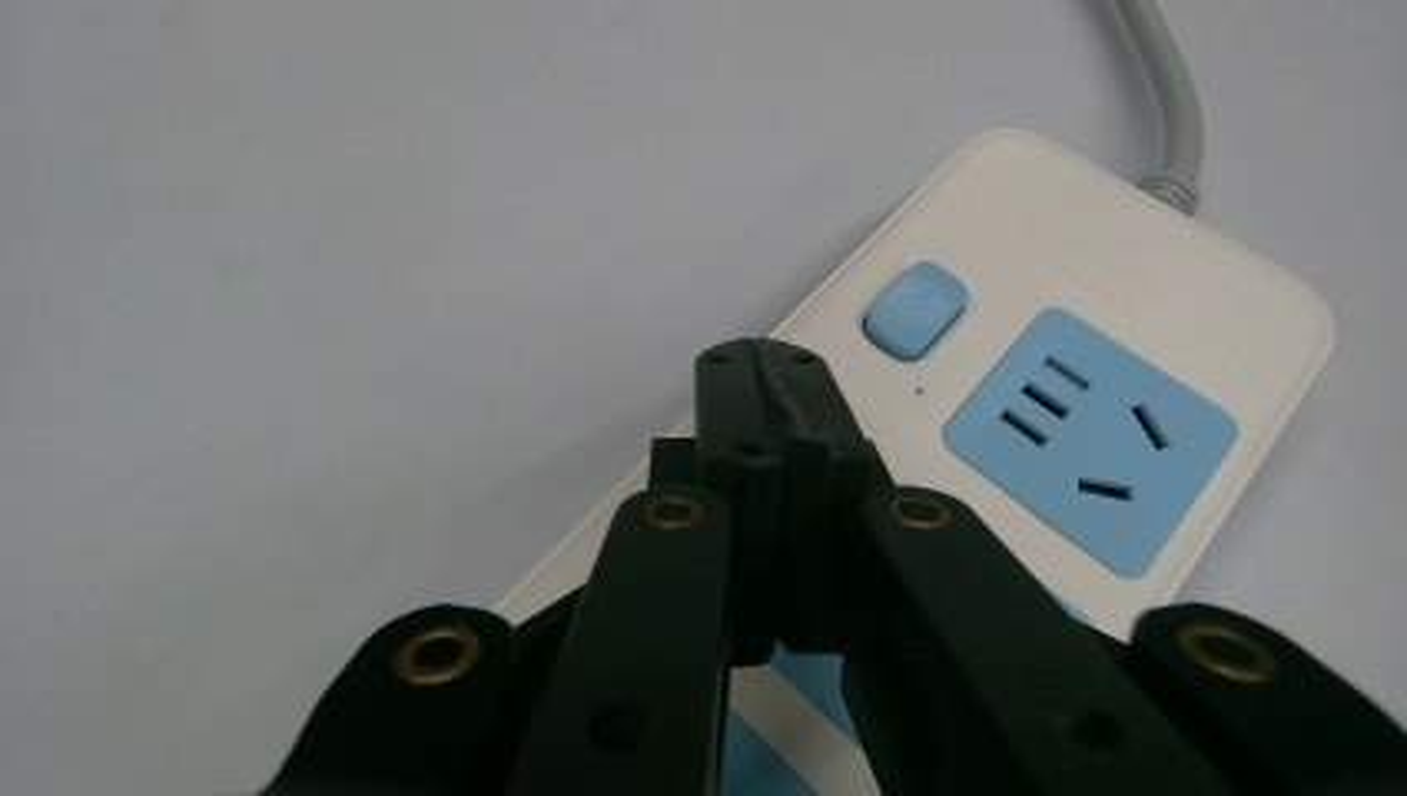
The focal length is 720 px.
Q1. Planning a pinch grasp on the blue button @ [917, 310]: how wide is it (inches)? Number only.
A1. 0.4

